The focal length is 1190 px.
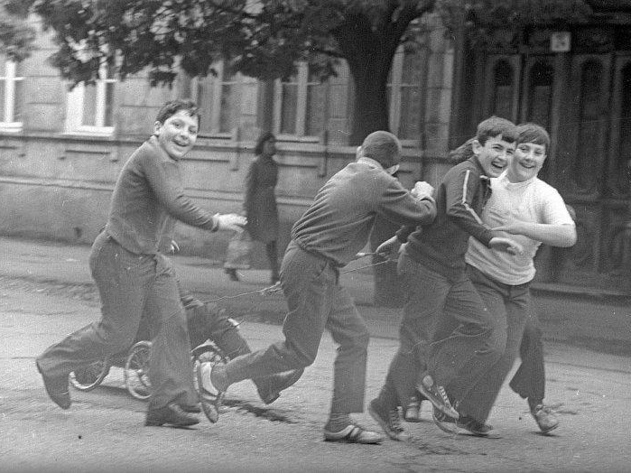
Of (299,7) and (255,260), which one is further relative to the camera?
(255,260)

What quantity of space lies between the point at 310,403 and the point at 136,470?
194 cm

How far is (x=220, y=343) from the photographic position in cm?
656

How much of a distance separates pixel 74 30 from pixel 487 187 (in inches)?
230

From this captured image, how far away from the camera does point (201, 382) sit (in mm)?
6316

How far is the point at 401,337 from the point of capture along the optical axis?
20.5 ft

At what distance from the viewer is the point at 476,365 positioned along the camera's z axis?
6212mm

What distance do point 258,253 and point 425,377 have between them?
7.22 metres

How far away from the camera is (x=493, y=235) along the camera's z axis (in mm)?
5939

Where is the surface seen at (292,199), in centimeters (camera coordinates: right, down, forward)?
(-30, -50, 1570)

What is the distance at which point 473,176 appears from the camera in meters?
6.15

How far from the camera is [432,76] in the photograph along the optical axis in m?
14.8

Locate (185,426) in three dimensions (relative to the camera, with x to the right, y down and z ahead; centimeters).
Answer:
(-66, 97, 603)

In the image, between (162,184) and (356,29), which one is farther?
(356,29)

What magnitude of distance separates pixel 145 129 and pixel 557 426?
11990mm

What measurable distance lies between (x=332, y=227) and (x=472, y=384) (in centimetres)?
117

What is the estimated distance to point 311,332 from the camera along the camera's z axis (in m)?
5.89

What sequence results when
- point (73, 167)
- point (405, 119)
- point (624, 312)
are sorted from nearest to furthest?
point (624, 312) < point (405, 119) < point (73, 167)

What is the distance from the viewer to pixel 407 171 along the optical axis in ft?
48.6

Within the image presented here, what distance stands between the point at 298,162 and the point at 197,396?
985cm

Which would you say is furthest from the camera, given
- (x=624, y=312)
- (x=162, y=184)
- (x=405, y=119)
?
(x=405, y=119)

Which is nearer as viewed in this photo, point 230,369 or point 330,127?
point 230,369

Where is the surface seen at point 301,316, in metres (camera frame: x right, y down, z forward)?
(-0.07, 0.40, 5.89)
